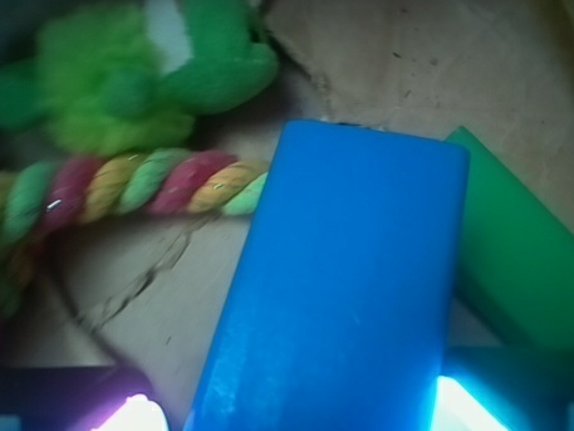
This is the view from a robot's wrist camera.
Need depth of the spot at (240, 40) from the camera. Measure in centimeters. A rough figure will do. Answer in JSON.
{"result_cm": 11}
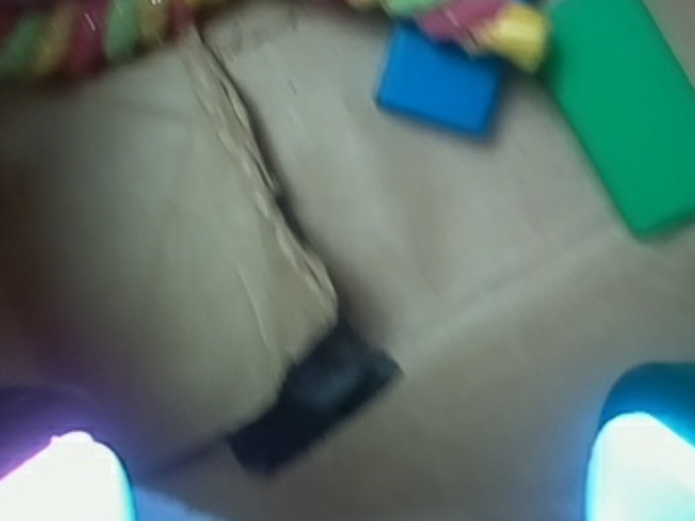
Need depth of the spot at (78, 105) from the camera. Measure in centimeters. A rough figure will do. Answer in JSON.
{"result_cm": 19}
